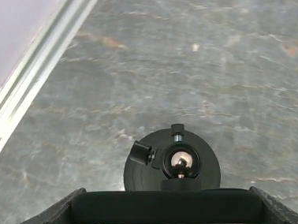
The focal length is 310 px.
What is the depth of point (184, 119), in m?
0.402
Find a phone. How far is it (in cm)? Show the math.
Position in the image: (167, 208)
Edges: (69, 208), (262, 206)
Size in the image = sqrt((262 - 69)^2 + (208 - 206)^2) = 193 px
Real size: about 7.5 cm
Depth = focal length * real size / size in the image = 310 * 7.5 / 193 = 12.0 cm
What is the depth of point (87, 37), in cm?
41.3
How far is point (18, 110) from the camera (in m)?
0.415
